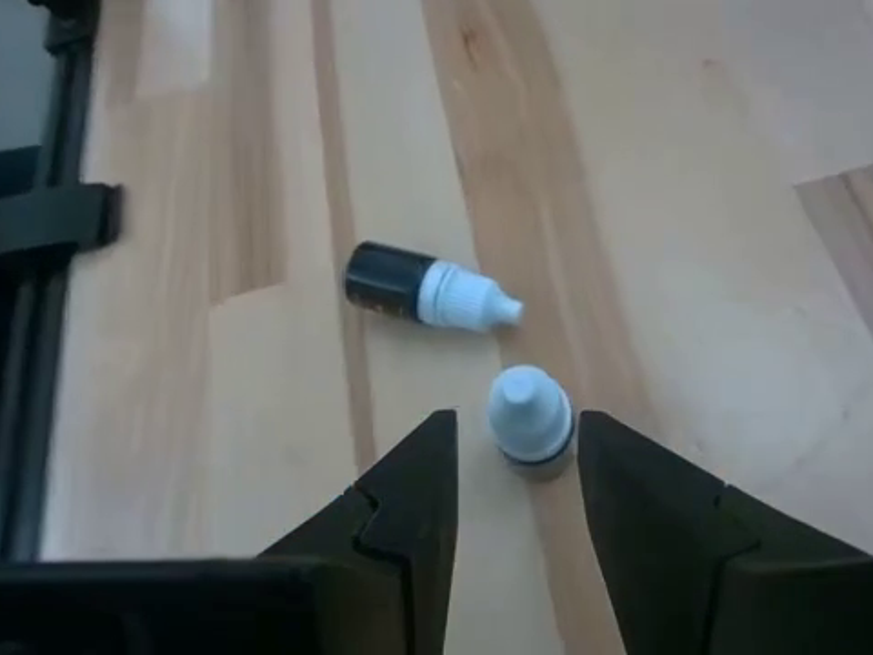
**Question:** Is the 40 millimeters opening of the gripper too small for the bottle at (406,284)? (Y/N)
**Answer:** N

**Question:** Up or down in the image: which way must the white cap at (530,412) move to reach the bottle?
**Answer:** up

